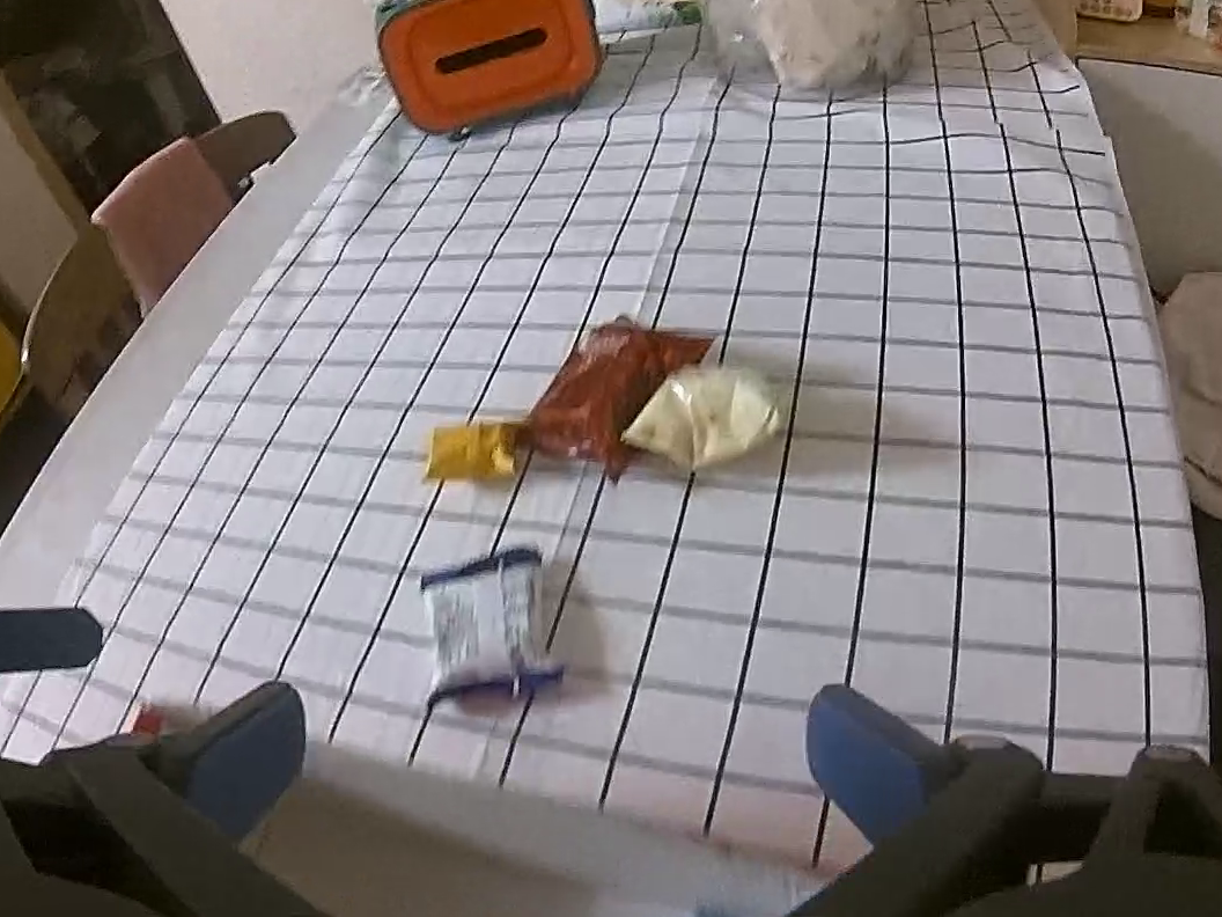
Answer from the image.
Input: What's the overall length of the cream packet at x=705, y=417? Answer in a sentence.
Output: The span of the cream packet at x=705, y=417 along its longest direction is 0.076 m.
Input: teleop here, will the cream packet at x=705, y=417 fit between the pads at 0.03 m open? Answer yes or no.
Output: No
Input: The red packet at x=613, y=396 and the yellow packet at x=469, y=448: distance? Answer in a sentence.
Output: The 3D distance between the red packet at x=613, y=396 and the yellow packet at x=469, y=448 comes to 0.087 m.
Input: Depth of the blue-and-white packet at x=490, y=628 from the viewer? Answer in a sentence.
Output: Relative to the camera, the blue-and-white packet at x=490, y=628 sits at a depth of 0.403 m.
